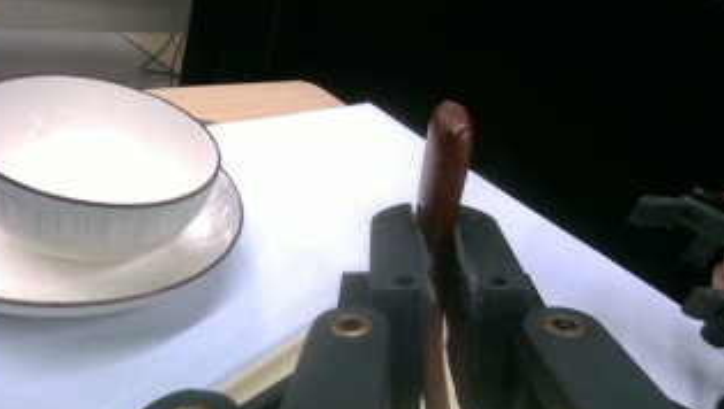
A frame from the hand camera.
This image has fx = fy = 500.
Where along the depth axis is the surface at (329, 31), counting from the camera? Close to 149.7 centimetres.
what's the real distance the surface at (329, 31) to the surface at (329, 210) roughly 120.3 centimetres
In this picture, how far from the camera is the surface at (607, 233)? Approximately 117.2 centimetres.
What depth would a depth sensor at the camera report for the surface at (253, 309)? Its depth is about 29.6 centimetres.
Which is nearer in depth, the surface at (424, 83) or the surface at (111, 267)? The surface at (111, 267) is nearer the lens.
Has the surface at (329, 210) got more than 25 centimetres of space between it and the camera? yes
